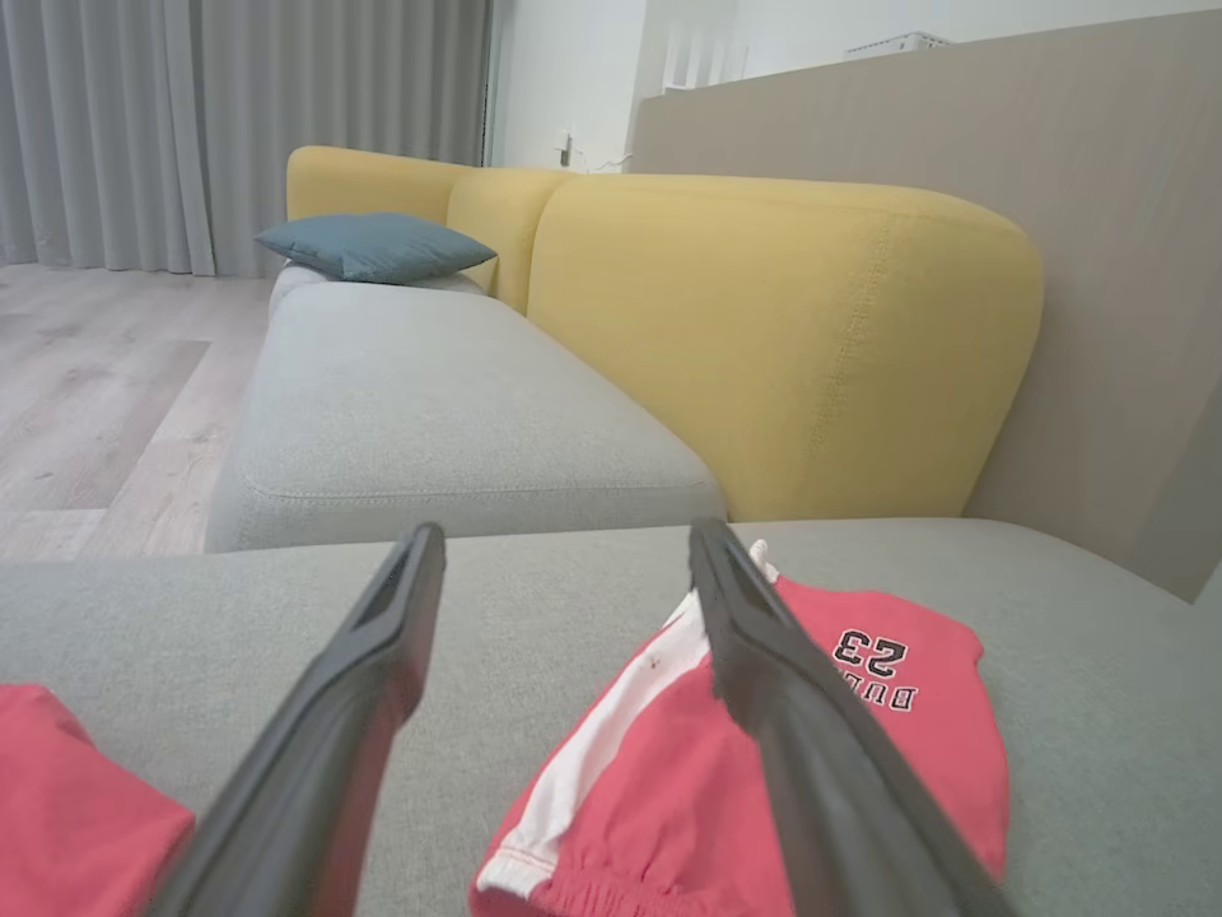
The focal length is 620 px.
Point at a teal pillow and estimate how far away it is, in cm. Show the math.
Pixel: (355, 246)
Edge pixels: (267, 248), (486, 248)
Apparent span = 486 - 267 = 219 px
True span ~ 59.4 cm
Depth = focal length * true span / apparent span = 620 * 59.4 / 219 = 168.2 cm
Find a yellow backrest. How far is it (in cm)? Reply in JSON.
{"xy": [802, 313], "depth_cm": 68.1}
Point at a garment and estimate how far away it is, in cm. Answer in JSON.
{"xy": [639, 836], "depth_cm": 20.6}
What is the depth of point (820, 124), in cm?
107.8
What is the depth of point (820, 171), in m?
1.085
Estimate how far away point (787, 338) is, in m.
0.701
